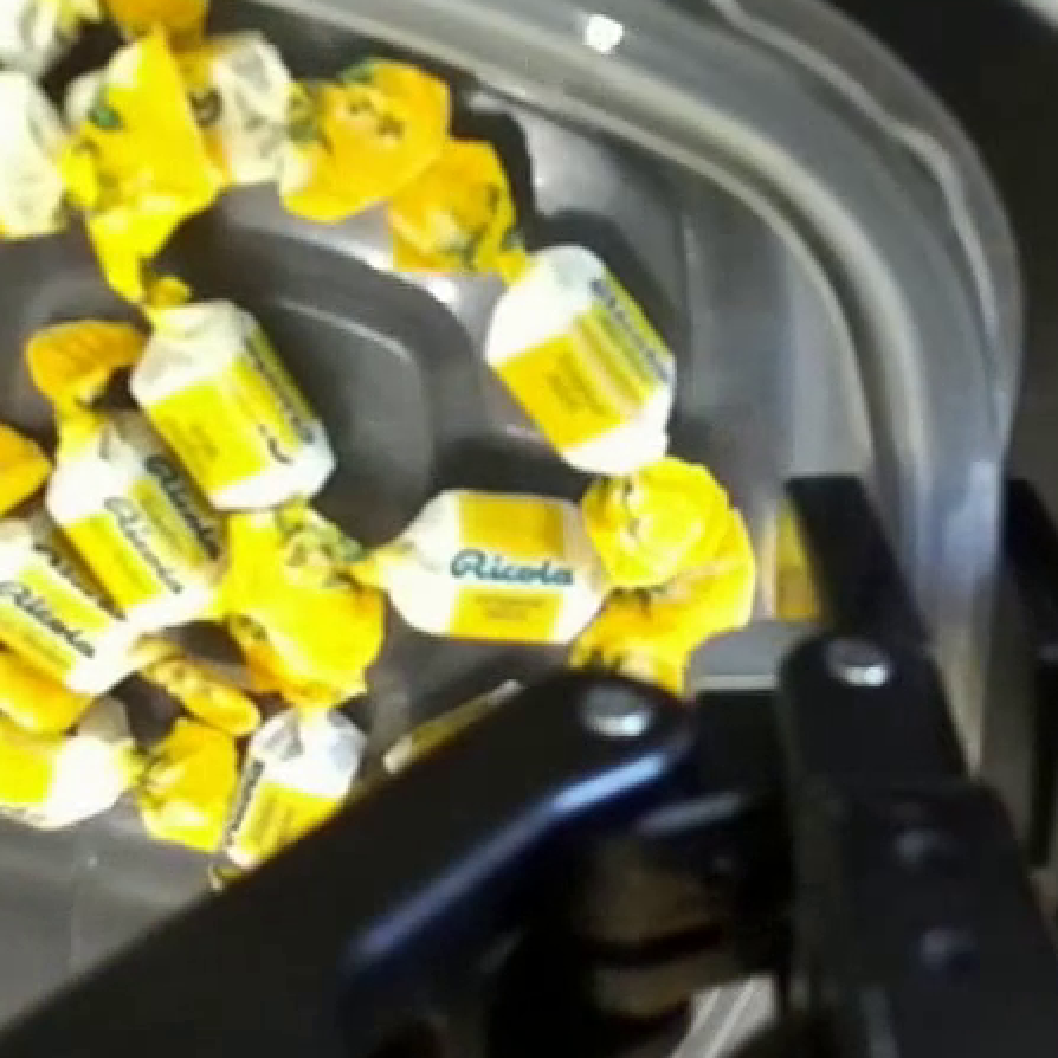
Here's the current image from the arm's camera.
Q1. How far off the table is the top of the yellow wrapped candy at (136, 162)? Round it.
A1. 2 cm

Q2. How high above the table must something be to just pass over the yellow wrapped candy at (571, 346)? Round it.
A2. 2 cm

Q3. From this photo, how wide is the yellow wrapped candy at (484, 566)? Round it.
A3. 2 cm

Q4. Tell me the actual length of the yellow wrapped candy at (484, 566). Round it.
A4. 3 cm

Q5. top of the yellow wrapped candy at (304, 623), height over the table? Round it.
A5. 2 cm

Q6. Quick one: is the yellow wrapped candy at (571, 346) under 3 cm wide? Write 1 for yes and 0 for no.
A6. 1

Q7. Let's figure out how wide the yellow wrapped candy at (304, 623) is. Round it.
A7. 2 cm

